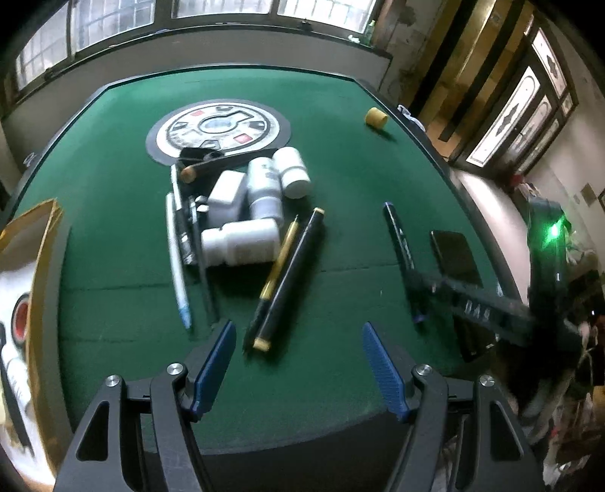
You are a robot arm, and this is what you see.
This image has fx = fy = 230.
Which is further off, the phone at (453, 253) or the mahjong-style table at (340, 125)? The mahjong-style table.
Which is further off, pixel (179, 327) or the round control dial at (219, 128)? The round control dial at (219, 128).
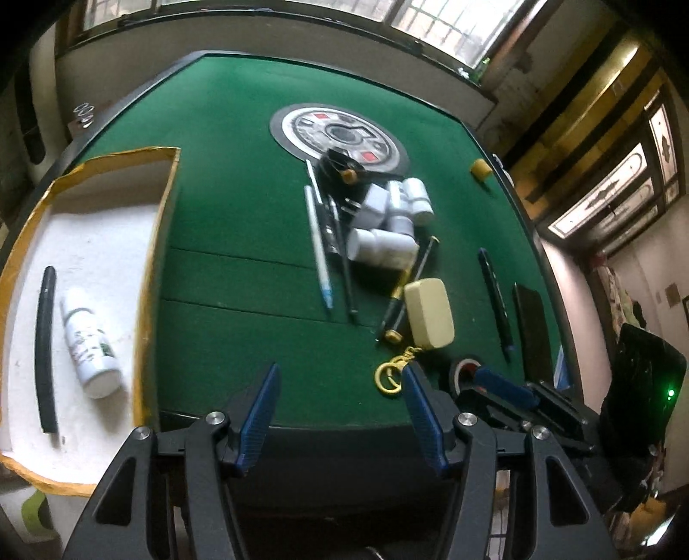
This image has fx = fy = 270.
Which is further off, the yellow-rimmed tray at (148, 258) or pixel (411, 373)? The yellow-rimmed tray at (148, 258).
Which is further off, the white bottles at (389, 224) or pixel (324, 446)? The white bottles at (389, 224).
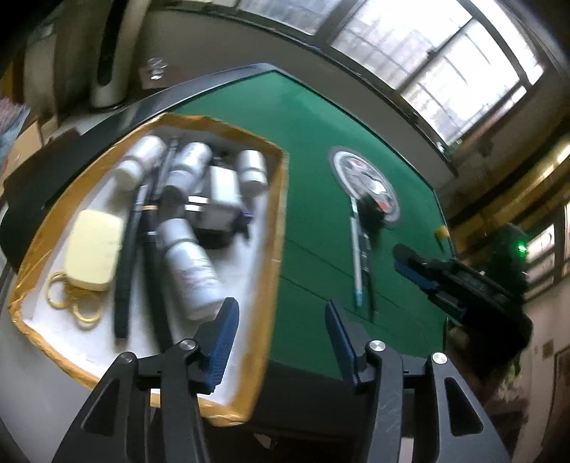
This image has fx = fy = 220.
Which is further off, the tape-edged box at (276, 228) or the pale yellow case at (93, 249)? The tape-edged box.
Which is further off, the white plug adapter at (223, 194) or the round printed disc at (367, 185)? The round printed disc.
